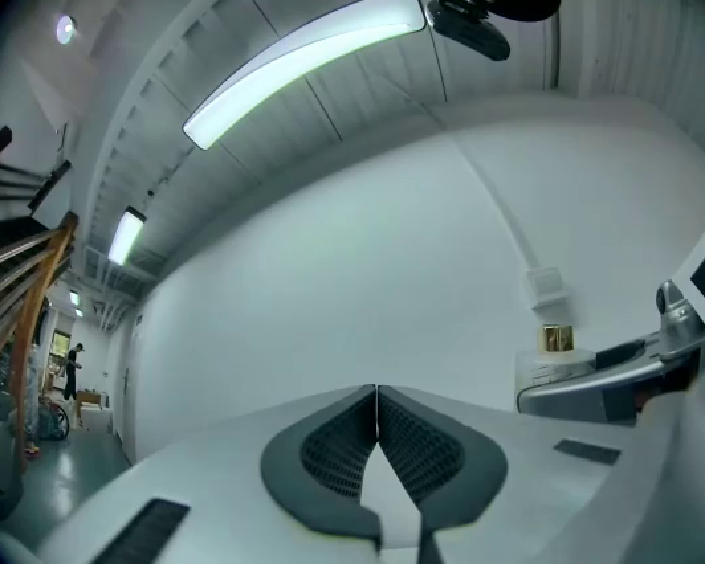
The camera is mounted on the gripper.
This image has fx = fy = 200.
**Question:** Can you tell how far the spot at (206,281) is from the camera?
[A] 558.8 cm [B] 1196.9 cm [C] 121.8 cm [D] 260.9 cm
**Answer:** C

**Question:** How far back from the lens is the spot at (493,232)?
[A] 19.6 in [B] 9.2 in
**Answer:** A

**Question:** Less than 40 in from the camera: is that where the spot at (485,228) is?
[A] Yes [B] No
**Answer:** A

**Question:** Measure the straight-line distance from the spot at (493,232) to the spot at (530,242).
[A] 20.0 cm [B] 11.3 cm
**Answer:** B

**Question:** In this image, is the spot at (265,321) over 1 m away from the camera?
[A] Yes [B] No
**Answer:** B

